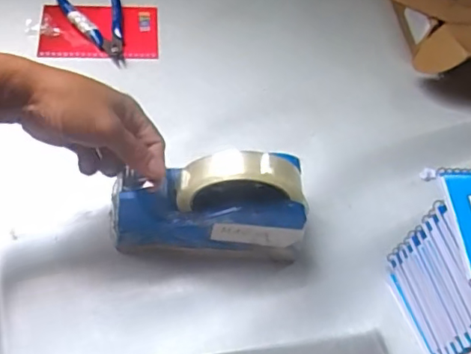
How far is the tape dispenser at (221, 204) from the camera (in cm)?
44.0
